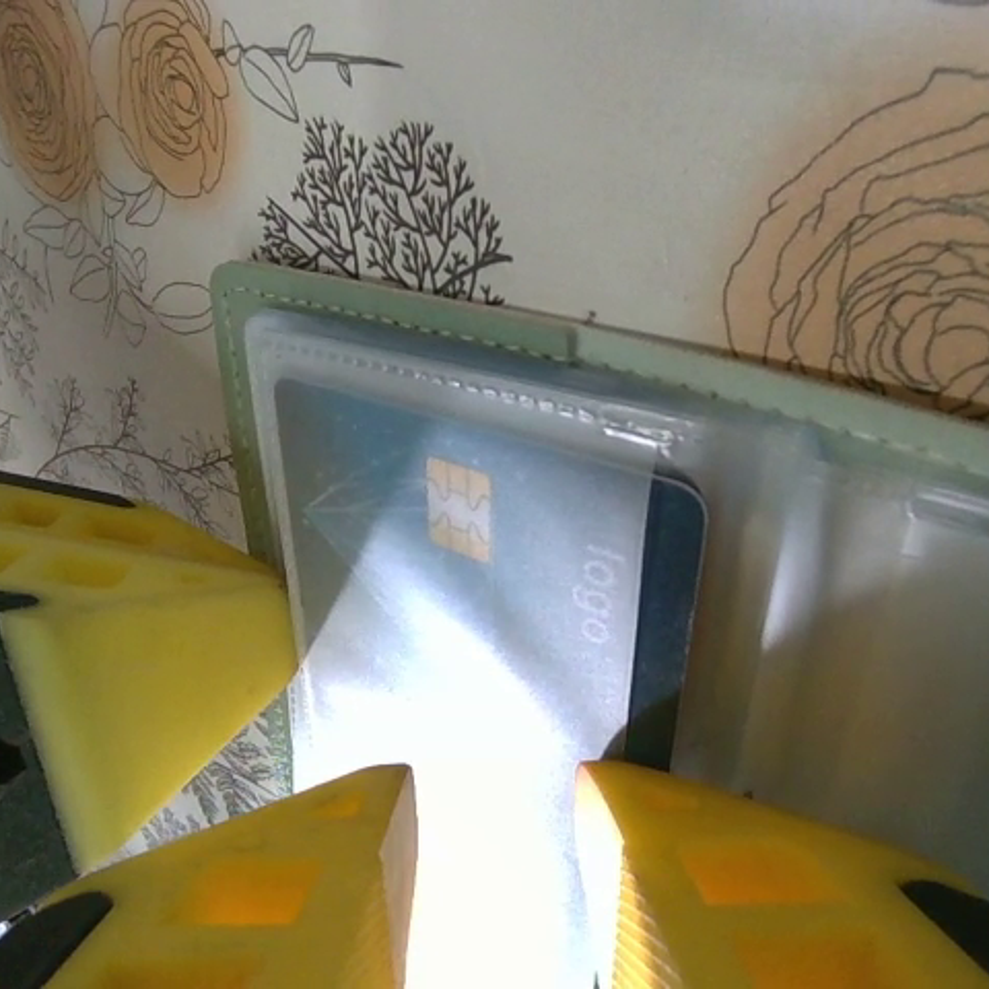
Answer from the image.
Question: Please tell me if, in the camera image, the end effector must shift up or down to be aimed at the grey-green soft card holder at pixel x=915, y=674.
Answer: up

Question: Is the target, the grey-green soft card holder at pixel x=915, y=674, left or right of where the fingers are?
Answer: right

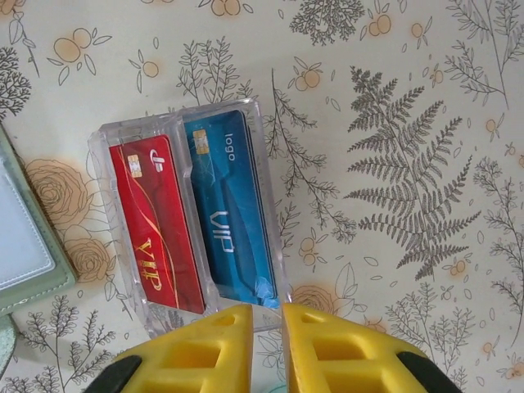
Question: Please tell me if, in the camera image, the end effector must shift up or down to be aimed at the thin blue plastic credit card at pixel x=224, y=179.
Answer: up

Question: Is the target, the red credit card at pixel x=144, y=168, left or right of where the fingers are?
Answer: left

